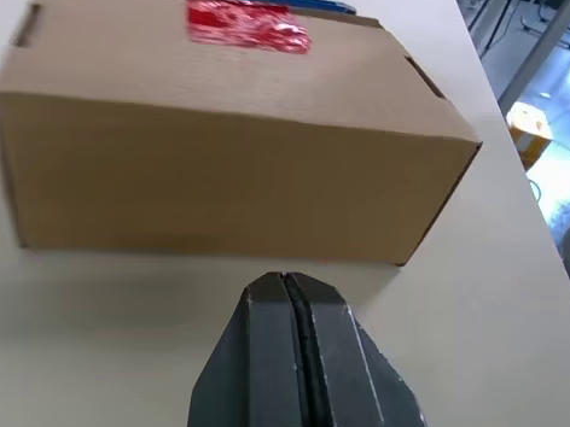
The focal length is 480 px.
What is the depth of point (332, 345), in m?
0.07
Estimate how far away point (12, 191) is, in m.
0.16
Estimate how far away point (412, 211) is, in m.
0.19
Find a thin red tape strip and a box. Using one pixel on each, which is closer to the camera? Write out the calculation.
Thin red tape strip: at (219, 21), depth ~ 21.2 cm
Box: at (355, 148), depth ~ 16.6 cm
Compare the depths: 16.6 < 21.2
Closer: box
